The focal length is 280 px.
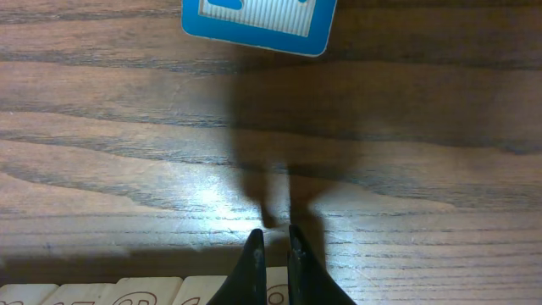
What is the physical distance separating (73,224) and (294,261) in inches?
3.83

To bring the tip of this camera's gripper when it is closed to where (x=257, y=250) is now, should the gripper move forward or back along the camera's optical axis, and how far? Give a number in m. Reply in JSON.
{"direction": "back", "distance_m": 0.017}

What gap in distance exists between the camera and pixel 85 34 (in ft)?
0.29

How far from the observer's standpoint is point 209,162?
99 mm

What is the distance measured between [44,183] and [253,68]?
0.315 ft

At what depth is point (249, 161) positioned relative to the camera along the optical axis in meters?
0.10

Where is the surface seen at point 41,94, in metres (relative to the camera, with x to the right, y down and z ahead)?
(-0.081, -0.020, 0.096)

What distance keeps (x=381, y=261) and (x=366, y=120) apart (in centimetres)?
5.6

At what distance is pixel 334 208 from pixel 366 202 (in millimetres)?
12

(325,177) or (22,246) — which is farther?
(22,246)

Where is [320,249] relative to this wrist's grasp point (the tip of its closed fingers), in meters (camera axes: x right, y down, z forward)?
(0.020, 0.003, 0.012)

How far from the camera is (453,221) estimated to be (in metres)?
0.10

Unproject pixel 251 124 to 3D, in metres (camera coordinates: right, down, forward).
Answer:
(-0.006, -0.009, 0.093)

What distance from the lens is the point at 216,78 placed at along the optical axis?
8.9 cm

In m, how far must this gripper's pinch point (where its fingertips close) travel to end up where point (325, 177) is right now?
0.03

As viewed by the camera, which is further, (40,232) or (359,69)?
(40,232)

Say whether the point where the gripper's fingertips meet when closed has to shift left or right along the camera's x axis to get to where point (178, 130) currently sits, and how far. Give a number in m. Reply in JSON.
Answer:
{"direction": "left", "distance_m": 0.031}

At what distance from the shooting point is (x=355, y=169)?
9.5 centimetres

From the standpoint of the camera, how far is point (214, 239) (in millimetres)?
109

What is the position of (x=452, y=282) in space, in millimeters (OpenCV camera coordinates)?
(71, 51, 105)

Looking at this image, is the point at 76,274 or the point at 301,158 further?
the point at 76,274

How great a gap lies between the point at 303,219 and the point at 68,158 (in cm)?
9.2

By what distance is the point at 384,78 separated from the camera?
0.08 meters

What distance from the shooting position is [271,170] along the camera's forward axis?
0.320 feet

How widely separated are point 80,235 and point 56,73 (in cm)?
6.6
